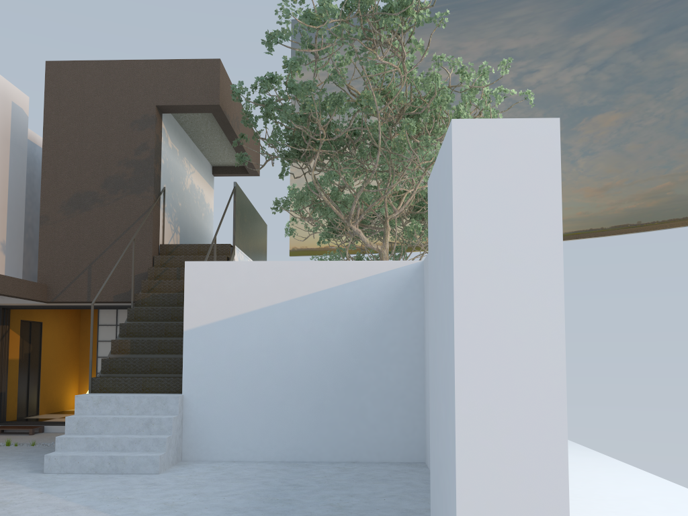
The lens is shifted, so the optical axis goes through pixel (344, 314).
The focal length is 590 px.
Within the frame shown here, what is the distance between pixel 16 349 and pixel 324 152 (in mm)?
6280

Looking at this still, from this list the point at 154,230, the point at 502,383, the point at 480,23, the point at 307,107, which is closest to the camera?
the point at 502,383

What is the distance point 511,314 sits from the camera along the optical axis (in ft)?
8.60

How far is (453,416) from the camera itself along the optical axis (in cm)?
266

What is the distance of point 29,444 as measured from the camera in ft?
27.4

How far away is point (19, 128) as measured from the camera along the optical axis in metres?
10.2

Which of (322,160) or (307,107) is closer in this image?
(307,107)

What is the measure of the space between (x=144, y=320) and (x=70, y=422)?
6.41 feet

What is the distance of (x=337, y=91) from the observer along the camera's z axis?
2152 centimetres

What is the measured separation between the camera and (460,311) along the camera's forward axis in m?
2.63

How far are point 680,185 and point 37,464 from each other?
55.9 ft

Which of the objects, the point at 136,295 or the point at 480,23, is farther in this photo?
the point at 480,23

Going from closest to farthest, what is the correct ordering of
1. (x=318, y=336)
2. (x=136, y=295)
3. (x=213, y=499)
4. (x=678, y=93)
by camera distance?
(x=213, y=499), (x=318, y=336), (x=136, y=295), (x=678, y=93)

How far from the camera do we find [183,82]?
30.0 ft

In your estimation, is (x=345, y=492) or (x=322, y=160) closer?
(x=345, y=492)

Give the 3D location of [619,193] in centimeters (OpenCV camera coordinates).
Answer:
(817, -359, 1760)

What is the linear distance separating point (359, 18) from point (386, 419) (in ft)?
14.6

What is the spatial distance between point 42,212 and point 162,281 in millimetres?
2369

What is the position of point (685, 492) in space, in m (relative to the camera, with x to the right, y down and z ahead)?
(4.82, 2.52, 8.37)

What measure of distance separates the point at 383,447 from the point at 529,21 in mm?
17857

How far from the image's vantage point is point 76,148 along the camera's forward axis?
9.11 meters

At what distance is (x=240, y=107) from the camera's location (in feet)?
35.0

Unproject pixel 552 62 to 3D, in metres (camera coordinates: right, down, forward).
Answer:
(6.67, -8.03, 18.96)
